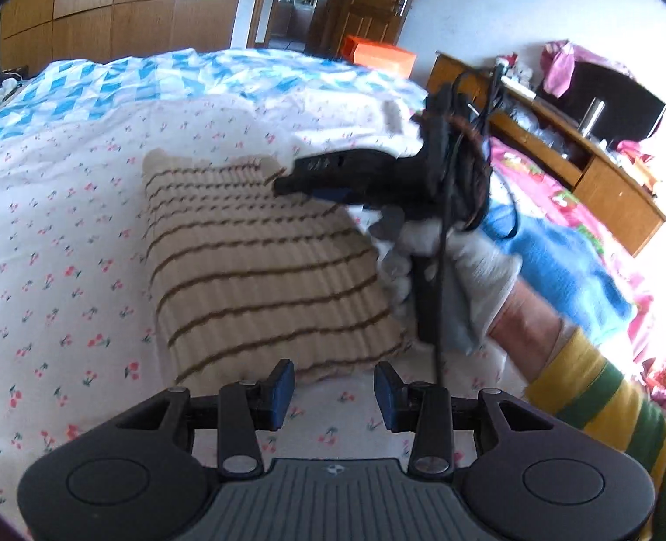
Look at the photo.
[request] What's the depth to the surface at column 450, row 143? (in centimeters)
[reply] 18.0cm
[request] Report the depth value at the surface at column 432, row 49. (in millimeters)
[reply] 1825mm
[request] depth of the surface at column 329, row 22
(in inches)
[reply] 98.2in
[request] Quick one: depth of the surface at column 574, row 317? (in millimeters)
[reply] 292mm
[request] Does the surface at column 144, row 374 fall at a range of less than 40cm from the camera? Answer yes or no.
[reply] yes
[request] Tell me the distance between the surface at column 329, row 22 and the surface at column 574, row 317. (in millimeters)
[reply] 3319mm
